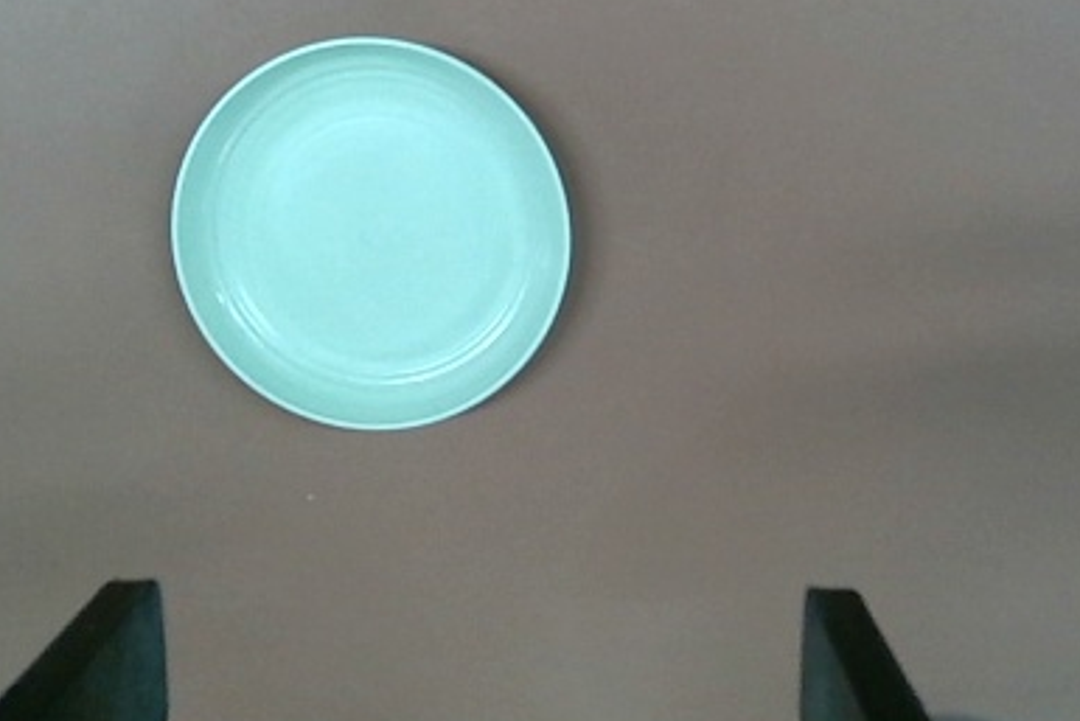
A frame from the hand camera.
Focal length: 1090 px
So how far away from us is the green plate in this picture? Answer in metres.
~0.559 m
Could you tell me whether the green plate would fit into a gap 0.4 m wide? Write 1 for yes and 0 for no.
1
